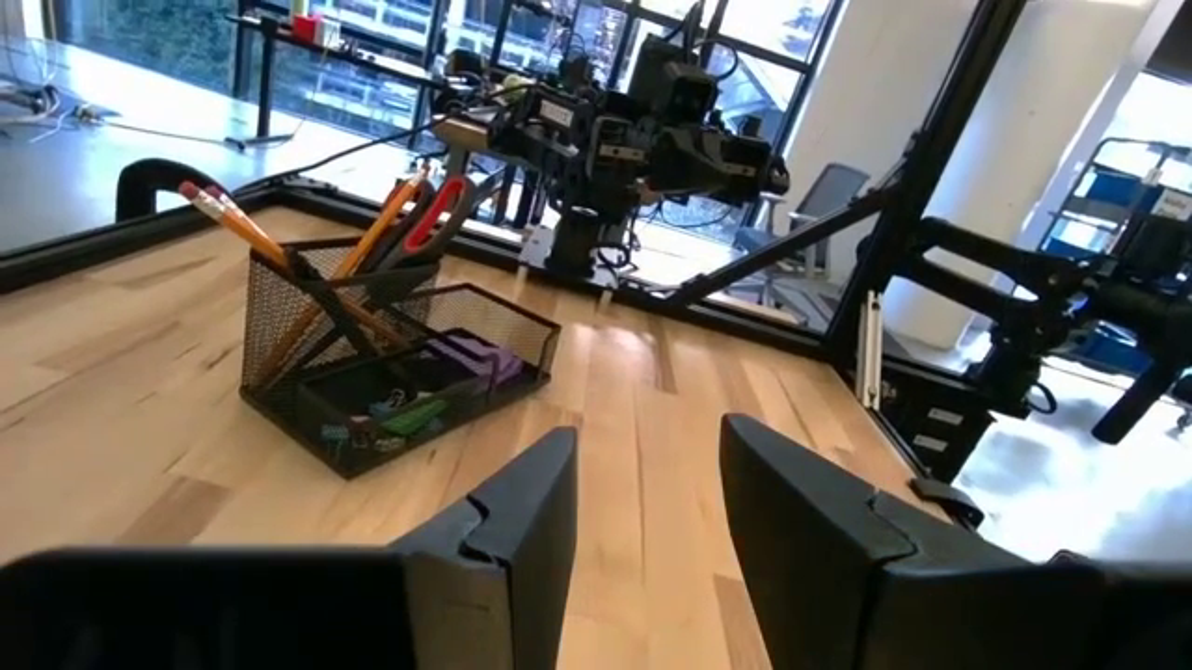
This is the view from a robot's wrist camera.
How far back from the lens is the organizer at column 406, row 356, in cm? 41.8 centimetres
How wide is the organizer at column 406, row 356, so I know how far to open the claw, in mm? 173 millimetres
